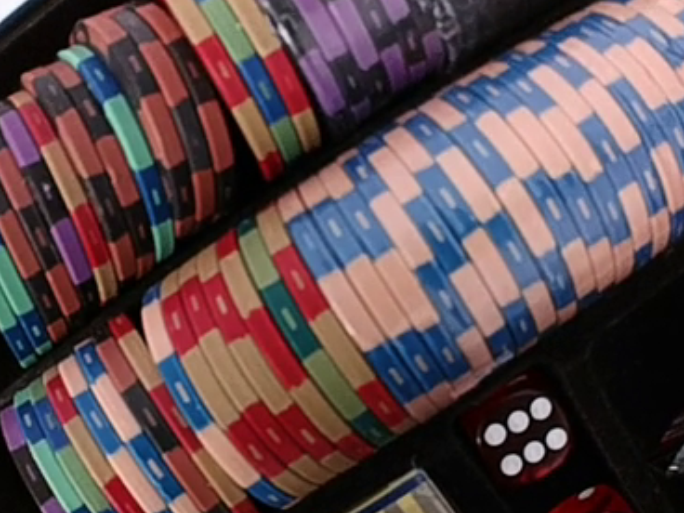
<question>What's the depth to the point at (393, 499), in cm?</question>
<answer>Close to 9.4 centimeters.</answer>
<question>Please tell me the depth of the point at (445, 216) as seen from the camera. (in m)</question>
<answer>0.075 meters.</answer>
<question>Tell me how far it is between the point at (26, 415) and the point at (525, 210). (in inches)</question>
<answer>approx 3.0 inches</answer>
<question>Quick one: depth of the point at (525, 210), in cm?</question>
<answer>Roughly 7.5 centimeters from the viewpoint.</answer>
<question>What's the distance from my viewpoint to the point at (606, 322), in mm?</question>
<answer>The point at (606, 322) sits about 94 millimeters away.</answer>
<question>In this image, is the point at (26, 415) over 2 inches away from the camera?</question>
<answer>yep</answer>
